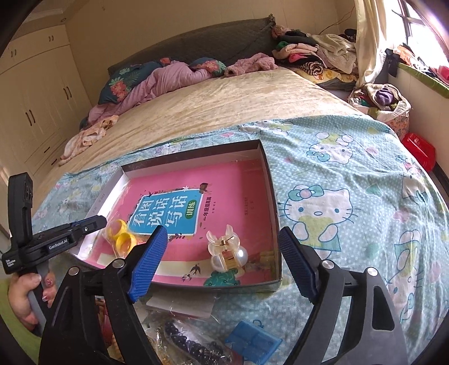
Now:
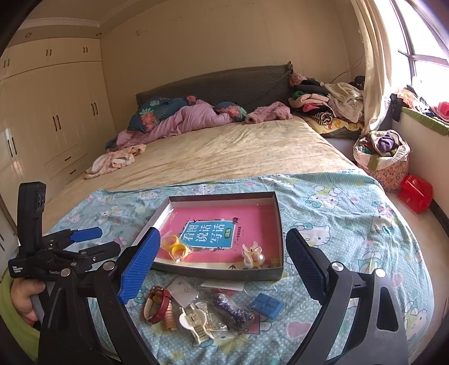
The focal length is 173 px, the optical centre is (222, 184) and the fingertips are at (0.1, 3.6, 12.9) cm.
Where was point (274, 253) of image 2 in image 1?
[266, 241]
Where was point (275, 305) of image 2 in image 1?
[266, 347]
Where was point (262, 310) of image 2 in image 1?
[243, 354]
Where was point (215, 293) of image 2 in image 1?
[168, 318]
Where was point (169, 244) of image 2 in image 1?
[114, 234]
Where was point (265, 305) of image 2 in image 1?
[248, 346]
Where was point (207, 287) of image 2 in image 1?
[155, 307]
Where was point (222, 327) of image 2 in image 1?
out of view
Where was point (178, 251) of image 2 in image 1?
[124, 244]
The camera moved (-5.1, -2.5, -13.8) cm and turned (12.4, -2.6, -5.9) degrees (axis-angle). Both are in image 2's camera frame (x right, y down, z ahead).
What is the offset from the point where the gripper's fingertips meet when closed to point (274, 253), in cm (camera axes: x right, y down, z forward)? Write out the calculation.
Same point in image 1: (266, 241)
Lens distortion: too large to triangulate
Depth ≈ 29.8 cm
Right of the camera ≈ 9.8 cm
Down from the camera ≈ 13.1 cm
From the fingertips = (right, down, depth) - fingertips = (9.8, 13.1, 29.8) - (0.1, 3.6, 12.9) = (9.7, 9.5, 16.9) cm
Would the fingertips close on that exact spot? no
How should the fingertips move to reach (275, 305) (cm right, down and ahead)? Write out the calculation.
Same point in image 1: (266, 347)
Lens distortion: too large to triangulate
Depth ≈ 19.3 cm
Right of the camera ≈ 7.5 cm
Down from the camera ≈ 17.3 cm
From the fingertips = (right, down, depth) - fingertips = (7.5, 17.3, 19.3) - (0.1, 3.6, 12.9) = (7.4, 13.7, 6.4) cm
Would the fingertips close on that exact spot? no
